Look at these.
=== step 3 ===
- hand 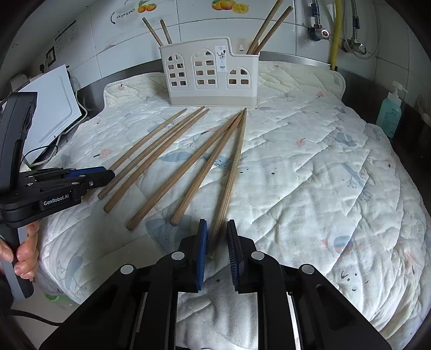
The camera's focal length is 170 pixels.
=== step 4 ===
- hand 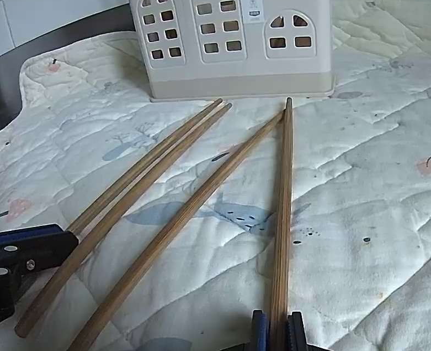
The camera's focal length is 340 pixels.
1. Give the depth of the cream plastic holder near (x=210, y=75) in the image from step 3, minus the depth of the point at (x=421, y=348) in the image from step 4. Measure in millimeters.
167 mm.
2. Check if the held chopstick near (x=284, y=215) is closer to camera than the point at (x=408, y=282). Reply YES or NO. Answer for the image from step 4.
NO.
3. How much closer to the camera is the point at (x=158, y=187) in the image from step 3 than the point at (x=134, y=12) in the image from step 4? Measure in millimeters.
151 mm.
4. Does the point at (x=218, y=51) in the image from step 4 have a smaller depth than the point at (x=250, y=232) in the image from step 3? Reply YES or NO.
NO.
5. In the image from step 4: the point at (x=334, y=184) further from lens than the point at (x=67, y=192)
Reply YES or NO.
NO.
